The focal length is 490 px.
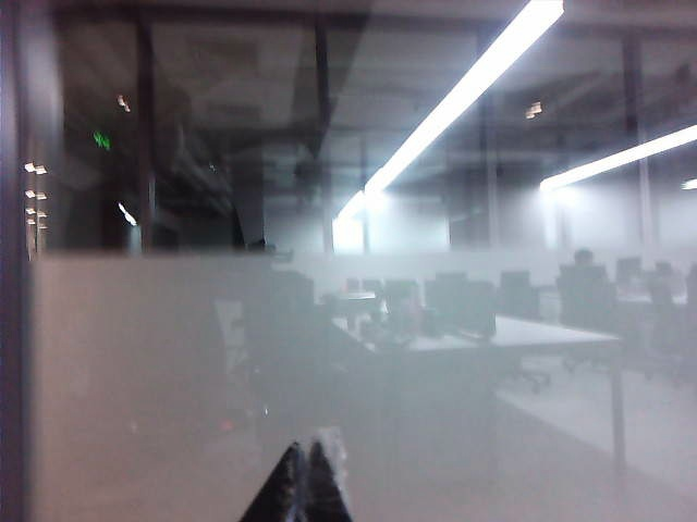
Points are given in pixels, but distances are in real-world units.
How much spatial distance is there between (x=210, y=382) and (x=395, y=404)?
5.74 inches

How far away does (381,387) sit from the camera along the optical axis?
1.302 ft

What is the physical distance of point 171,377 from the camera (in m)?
0.376

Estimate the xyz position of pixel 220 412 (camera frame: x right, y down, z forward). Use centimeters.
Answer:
(-10.2, 11.7, 37.7)

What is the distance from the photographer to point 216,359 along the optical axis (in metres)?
0.380

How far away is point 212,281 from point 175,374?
7.5 centimetres

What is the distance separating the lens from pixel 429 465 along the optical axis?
1.308ft

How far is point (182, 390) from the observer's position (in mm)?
376

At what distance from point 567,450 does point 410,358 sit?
158 millimetres

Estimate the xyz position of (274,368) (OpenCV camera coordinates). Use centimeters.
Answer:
(-6.2, 8.5, 38.5)

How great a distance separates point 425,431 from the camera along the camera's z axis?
400 millimetres

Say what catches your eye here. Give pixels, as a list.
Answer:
- office desk (479, 337)

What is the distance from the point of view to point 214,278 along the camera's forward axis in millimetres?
386

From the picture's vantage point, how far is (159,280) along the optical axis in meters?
0.381
